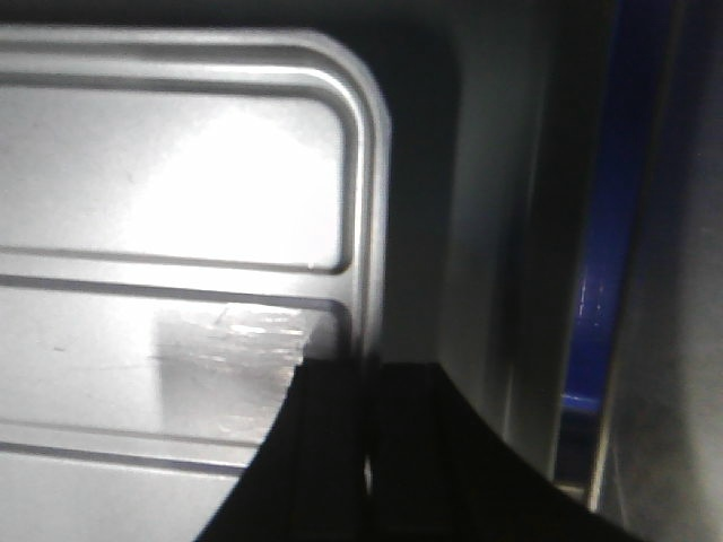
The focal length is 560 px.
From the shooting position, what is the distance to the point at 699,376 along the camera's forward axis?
5.31 inches

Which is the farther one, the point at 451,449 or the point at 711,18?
the point at 711,18

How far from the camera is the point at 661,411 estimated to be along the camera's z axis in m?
0.138

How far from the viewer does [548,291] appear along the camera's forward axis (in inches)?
5.24

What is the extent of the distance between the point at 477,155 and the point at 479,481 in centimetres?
7.5

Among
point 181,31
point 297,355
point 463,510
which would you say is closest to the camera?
point 463,510

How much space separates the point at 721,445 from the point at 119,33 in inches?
6.52

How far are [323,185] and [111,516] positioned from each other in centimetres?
10.8

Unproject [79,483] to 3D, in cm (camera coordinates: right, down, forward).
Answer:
(-7.4, 6.1, 14.9)

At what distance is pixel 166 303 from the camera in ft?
0.440

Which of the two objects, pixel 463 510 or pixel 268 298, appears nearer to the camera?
pixel 463 510

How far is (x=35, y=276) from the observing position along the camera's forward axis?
0.137m

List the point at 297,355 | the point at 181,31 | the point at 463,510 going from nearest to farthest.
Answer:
the point at 463,510, the point at 181,31, the point at 297,355

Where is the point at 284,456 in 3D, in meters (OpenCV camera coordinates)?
(-0.012, 0.031, 0.085)

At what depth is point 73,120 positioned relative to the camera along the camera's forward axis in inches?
4.92

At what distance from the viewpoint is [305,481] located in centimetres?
8.0

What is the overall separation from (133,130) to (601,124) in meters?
0.102

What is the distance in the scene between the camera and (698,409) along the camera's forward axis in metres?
0.137

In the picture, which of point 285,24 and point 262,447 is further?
point 285,24

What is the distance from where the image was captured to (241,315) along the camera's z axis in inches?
5.23

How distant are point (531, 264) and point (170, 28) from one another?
0.308 ft

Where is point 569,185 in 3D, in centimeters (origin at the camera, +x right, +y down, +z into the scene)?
(4.7, -1.5, 12.7)
